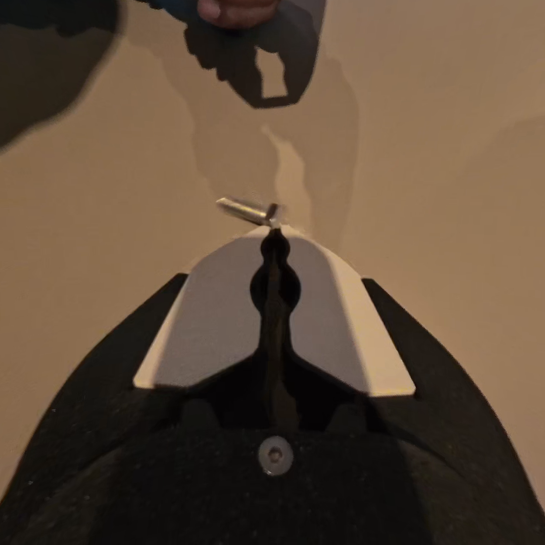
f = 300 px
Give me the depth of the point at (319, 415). 5.6 in.
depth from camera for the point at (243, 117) 7.2 in.
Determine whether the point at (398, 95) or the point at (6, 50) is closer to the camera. The point at (398, 95).
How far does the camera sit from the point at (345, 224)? 6.3 in.
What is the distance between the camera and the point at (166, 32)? 8.0 in.
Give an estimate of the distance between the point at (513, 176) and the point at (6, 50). 14.1 in.
